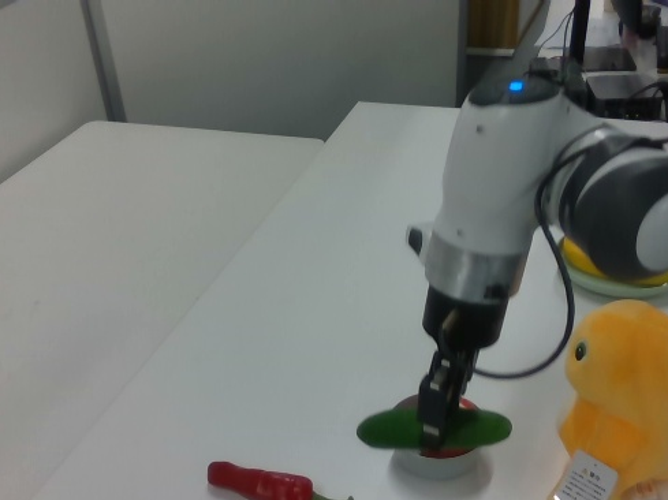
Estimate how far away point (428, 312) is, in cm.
77.4
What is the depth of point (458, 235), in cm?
70.8
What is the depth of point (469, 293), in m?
0.725
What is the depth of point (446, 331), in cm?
75.9
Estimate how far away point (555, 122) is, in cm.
66.3
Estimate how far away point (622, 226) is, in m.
0.633
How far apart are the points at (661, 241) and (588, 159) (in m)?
0.094
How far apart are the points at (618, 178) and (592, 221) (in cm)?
3.8
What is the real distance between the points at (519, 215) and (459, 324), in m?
0.115
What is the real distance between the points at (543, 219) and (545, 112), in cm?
11.0
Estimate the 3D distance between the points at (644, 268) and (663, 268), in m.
0.016
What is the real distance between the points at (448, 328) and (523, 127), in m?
0.194
